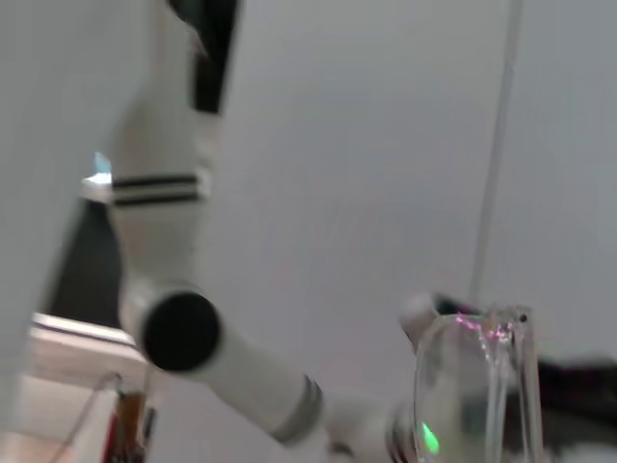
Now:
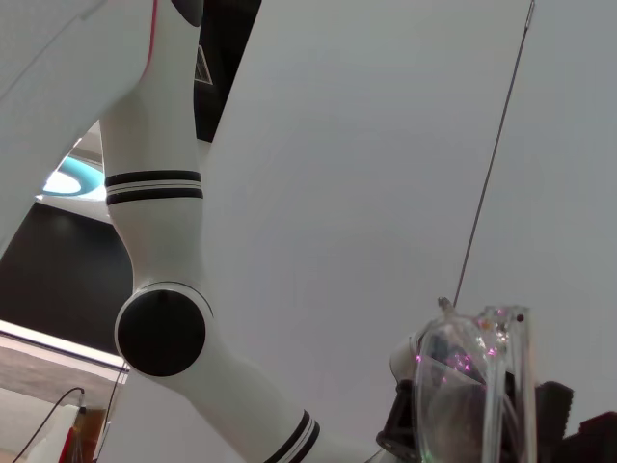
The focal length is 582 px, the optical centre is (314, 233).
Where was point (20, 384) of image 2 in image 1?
[57, 373]
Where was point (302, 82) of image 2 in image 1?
[303, 58]
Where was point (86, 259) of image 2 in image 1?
[105, 246]
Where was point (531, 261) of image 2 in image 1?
[549, 216]
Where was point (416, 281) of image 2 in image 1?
[436, 246]
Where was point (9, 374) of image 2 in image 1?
[44, 365]
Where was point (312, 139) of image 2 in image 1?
[319, 115]
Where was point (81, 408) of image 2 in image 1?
[119, 393]
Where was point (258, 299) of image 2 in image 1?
[283, 279]
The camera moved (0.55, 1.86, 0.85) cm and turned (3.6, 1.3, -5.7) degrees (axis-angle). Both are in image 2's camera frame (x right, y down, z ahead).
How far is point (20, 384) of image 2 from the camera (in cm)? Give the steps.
Match in image 1: (57, 373)
Lens distortion: small
With the camera's turn undone = (57, 373) rotated by (-3.6, -1.3, 5.7) degrees = (22, 386)
Shift in x = 22 - 20 = 2 px, too small to triangulate
Depth by eye: about 335.6 cm
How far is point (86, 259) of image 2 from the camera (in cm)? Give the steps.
Match in image 1: (105, 246)
Lens distortion: small
With the camera's turn undone = (105, 246) rotated by (-3.6, -1.3, 5.7) degrees = (87, 261)
Shift in y = 261 - 259 = 2 px, too small to triangulate
Depth by eye: about 387.1 cm
